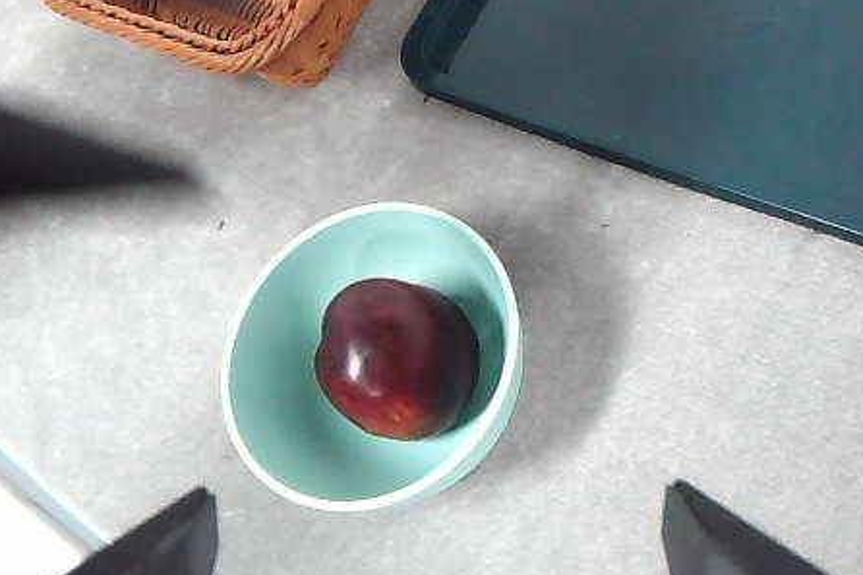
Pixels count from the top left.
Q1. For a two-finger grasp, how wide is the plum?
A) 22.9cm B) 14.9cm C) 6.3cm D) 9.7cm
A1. C

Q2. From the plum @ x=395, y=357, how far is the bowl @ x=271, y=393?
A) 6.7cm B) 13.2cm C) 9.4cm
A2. A

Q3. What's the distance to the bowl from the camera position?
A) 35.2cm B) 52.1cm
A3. A

